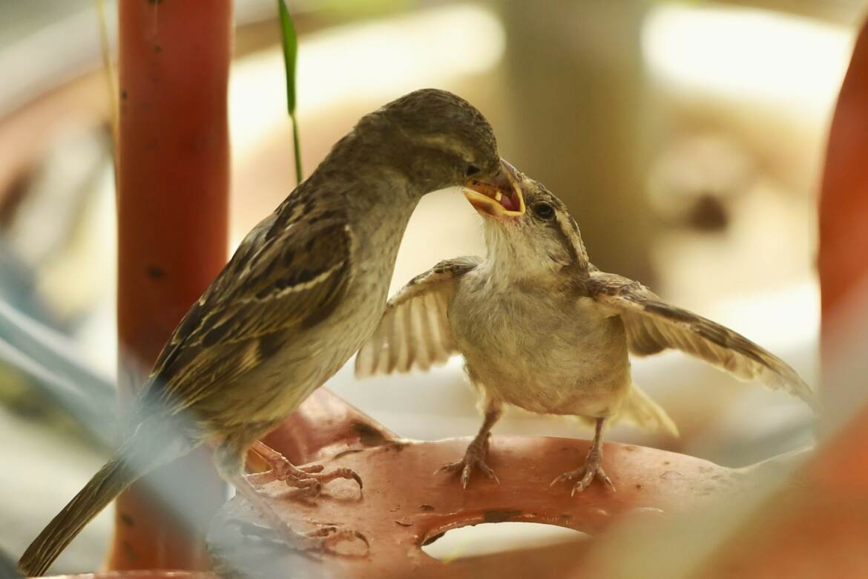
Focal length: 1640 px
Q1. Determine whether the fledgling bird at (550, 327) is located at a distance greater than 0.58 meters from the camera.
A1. no

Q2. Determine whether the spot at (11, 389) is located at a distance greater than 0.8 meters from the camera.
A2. no

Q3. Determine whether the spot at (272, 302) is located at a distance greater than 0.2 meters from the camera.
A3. yes

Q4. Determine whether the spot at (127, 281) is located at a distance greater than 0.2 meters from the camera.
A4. yes

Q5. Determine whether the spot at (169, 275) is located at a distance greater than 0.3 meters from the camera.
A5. yes

